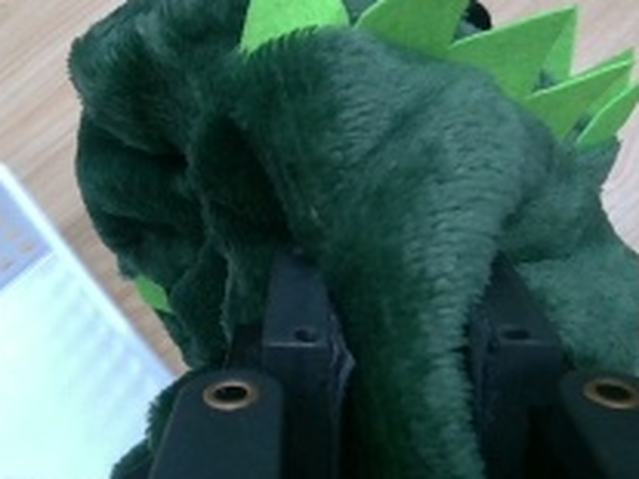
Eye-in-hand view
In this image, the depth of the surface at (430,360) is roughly 0.070 m.
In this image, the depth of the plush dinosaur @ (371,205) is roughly 0.078 m.
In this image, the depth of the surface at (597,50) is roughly 0.378 m.
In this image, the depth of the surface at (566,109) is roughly 0.109 m.
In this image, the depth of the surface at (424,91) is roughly 0.083 m.
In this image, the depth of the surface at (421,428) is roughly 0.068 m.
